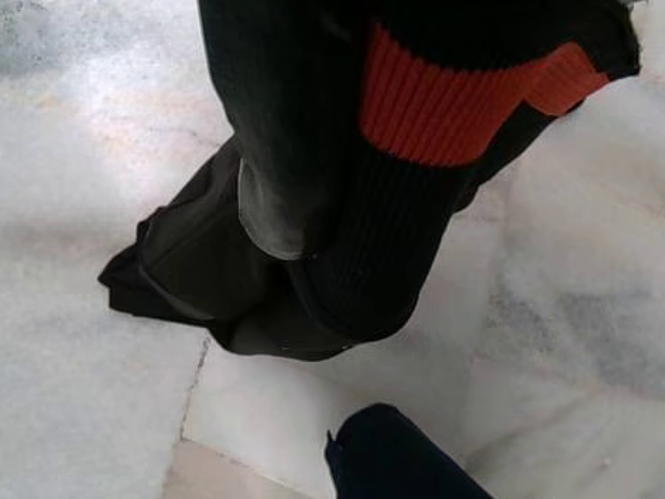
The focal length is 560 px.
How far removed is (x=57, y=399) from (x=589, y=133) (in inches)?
24.43

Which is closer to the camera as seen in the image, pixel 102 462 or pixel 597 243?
pixel 102 462

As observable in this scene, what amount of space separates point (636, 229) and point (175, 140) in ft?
1.66

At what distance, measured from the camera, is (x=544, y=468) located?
587 mm

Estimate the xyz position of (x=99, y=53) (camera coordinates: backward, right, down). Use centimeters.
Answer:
(-57.8, -23.6, -19.8)

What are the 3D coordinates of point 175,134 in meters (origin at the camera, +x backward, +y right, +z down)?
(-0.577, -0.159, -0.115)

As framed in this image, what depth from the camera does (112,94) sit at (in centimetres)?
57.4

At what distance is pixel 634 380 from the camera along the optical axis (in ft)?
2.00

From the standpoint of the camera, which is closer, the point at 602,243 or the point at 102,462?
the point at 102,462

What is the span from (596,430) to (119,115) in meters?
0.60

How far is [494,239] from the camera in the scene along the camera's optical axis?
603mm

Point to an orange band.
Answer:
(442,102)

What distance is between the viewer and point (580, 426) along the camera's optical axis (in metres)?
0.60

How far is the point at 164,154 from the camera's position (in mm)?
573

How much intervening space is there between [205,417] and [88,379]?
11.9 cm

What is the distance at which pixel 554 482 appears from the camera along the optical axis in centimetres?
58.7

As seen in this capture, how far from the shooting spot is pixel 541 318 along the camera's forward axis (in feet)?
1.97
